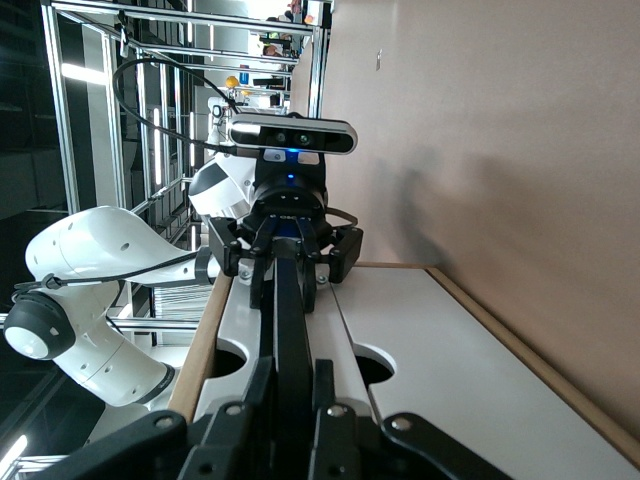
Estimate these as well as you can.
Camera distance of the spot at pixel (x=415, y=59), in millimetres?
473 millimetres
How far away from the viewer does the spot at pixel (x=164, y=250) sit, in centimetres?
51.0 centimetres
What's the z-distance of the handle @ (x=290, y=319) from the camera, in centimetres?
18.0 centimetres
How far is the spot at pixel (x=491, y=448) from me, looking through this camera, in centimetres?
15.6 centimetres
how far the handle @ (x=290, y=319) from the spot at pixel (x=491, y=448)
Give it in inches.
3.9 inches
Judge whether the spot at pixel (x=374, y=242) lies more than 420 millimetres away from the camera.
yes
